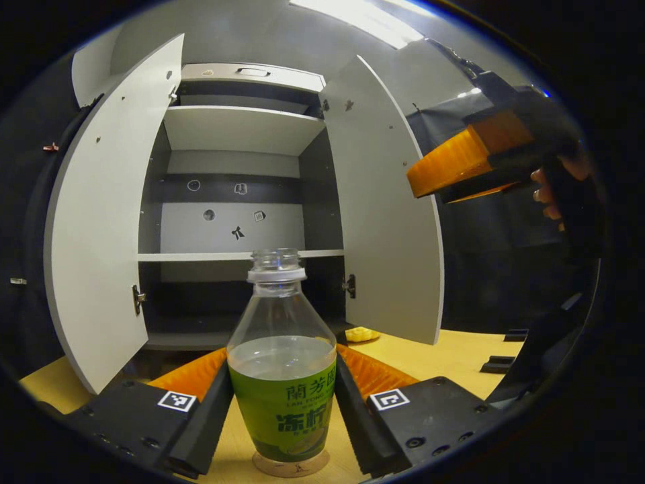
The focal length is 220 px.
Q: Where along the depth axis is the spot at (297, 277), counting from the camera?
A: 10.6 centimetres.
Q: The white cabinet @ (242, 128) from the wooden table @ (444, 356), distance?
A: 98.7 centimetres.
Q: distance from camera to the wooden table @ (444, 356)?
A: 46.1 centimetres.
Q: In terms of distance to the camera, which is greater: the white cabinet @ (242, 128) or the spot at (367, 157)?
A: The white cabinet @ (242, 128).
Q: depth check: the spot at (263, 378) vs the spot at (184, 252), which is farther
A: The spot at (184, 252).
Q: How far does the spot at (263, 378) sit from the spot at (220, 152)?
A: 81.5 centimetres.
